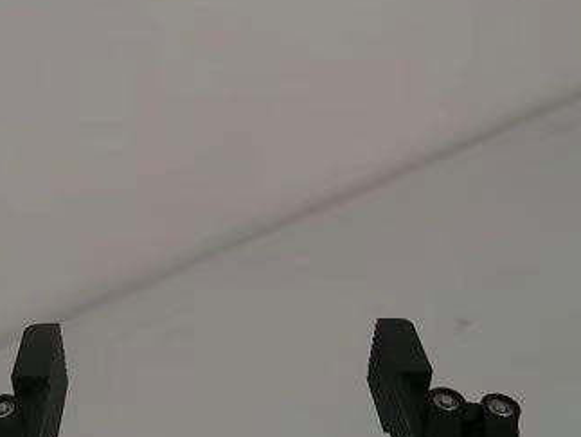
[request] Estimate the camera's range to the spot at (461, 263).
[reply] About 479 mm
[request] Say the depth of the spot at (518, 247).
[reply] About 484 mm
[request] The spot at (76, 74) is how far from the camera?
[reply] About 413 mm
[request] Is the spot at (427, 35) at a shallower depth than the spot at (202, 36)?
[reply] No
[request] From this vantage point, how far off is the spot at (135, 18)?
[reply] About 420 mm
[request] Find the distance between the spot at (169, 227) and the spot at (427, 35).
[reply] About 236 mm
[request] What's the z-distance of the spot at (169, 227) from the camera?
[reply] About 490 mm
